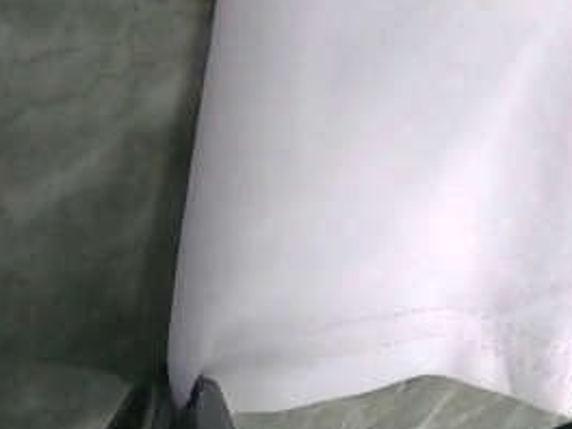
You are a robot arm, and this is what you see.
The segment joining the surface at (341, 37) and the surface at (568, 87) has a length of 59 millimetres.
The distance from the camera to the surface at (341, 37) is 137 millimetres.
Checking the surface at (568, 87) against the surface at (306, 63), the one with less depth is the surface at (306, 63).
As the crow flies, the surface at (172, 339) to the surface at (306, 63) is 52 millimetres.
The distance between the lens and the surface at (490, 105) is 165 millimetres.
